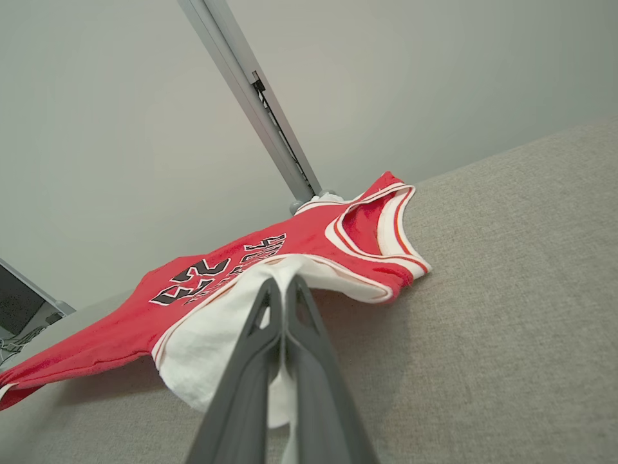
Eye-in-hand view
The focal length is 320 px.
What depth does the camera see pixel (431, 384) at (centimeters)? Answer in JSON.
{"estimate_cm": 17.0}
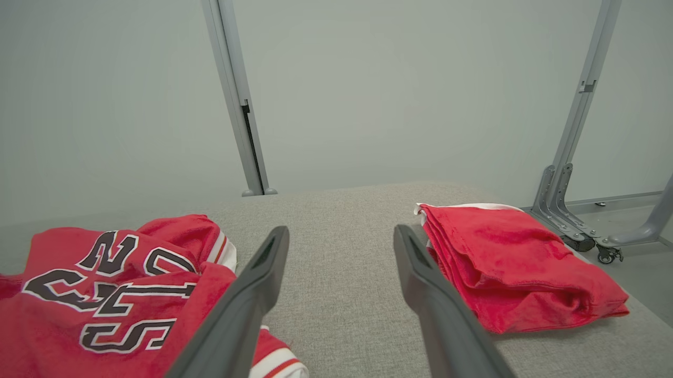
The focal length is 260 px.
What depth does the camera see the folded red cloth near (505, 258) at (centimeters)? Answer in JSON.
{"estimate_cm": 23.6}
